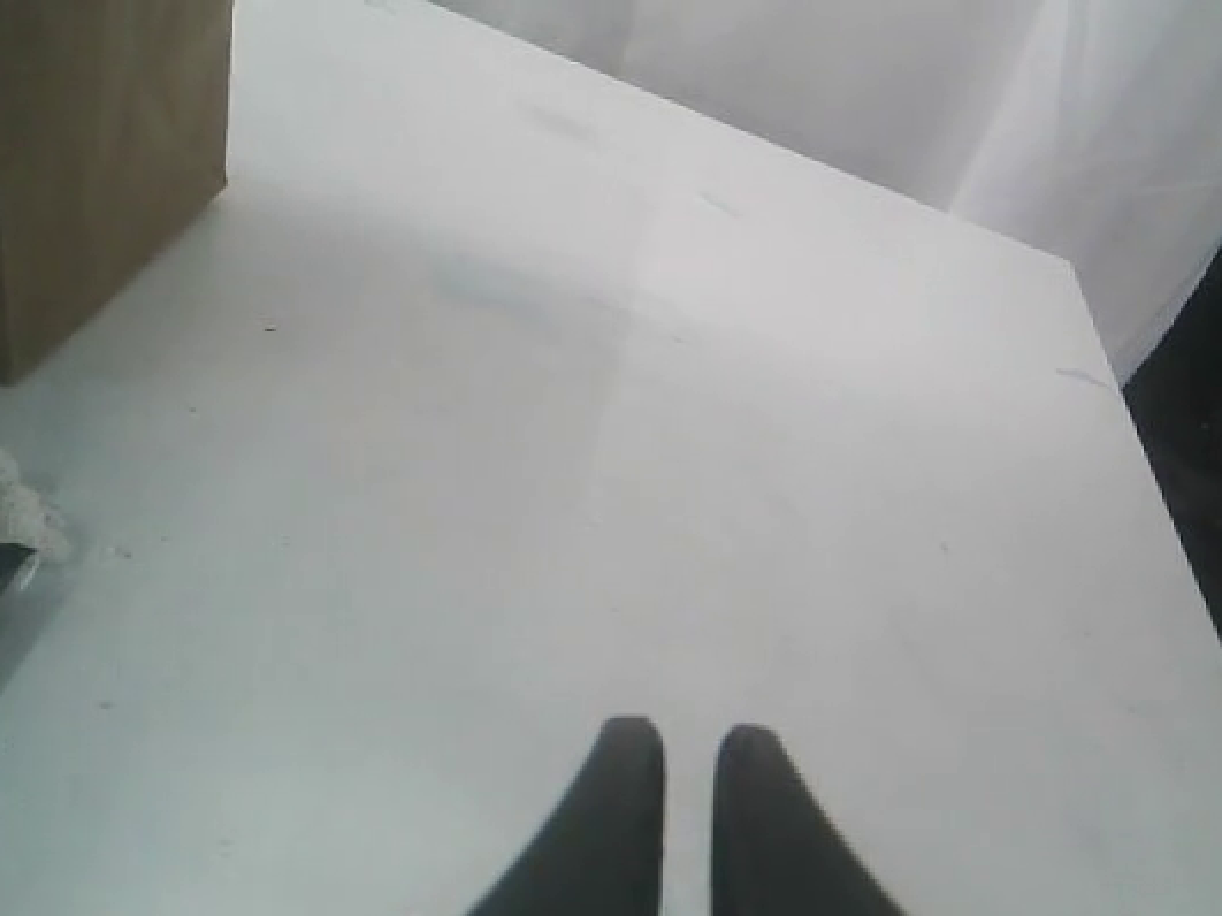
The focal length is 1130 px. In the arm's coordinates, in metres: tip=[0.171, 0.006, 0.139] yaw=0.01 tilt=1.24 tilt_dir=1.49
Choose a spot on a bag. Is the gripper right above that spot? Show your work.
Bag: at (93, 102)
Spot straight below the gripper: below the image
Offset right in the image: about -0.157 m
Offset up in the image: about 0.250 m
Image right, in the arm's axes = (cos(yaw), sin(yaw)) = (cos(0.01), sin(0.01)) = (1.000, 0.010)
Image up, in the arm's axes = (-sin(yaw), cos(yaw)) = (-0.010, 1.000)
Move = offset right * image right + offset up * image up = -0.157 * (1.000, 0.010) + 0.250 * (-0.010, 1.000) = (-0.160, 0.248) m
Goal = tip + move = (0.171, 0.006) + (-0.160, 0.248) = (0.011, 0.254) m
Distance to move = sqrt((-0.160)^2 + 0.248^2) = 0.295 m
Lined up (within 0.02 m)? 0.295 >= 0.02, so no
